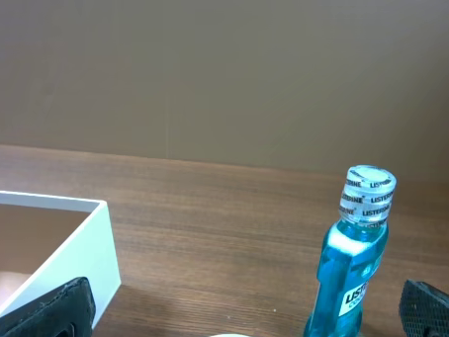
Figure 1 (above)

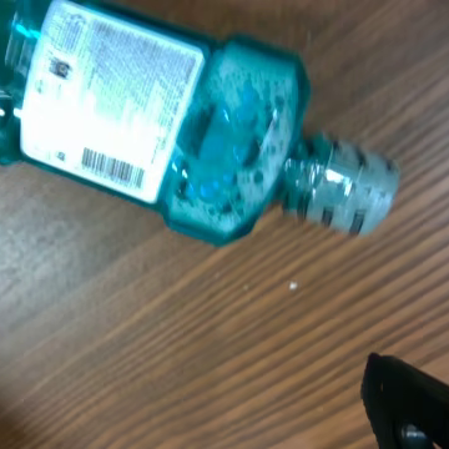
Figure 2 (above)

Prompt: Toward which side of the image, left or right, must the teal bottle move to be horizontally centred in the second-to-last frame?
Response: Left

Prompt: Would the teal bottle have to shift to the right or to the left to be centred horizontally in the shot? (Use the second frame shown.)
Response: Right

